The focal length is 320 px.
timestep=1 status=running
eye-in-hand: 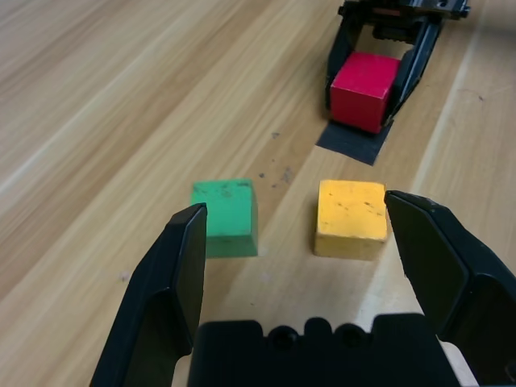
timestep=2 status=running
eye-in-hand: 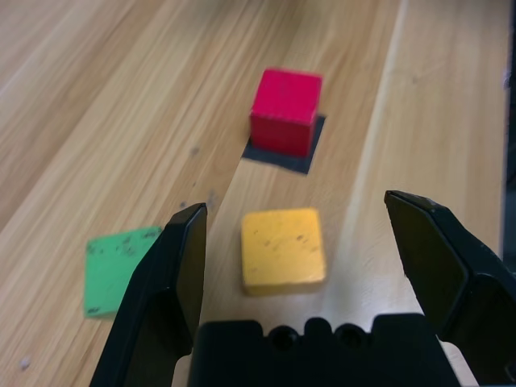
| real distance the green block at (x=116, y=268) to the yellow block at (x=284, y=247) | 8.5 cm |
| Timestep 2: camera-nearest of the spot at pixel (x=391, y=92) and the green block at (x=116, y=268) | The green block at (x=116, y=268) |
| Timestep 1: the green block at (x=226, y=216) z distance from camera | 19.5 cm |
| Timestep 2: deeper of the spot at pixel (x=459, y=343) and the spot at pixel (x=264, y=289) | The spot at pixel (x=264, y=289) |
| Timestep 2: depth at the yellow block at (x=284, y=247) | 16.7 cm |
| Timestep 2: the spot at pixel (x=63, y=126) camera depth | 25.0 cm |
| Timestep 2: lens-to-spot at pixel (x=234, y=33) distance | 28.2 cm |
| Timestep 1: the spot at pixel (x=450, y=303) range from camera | 8.1 cm |
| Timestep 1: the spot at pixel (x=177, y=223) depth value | 10.0 cm |
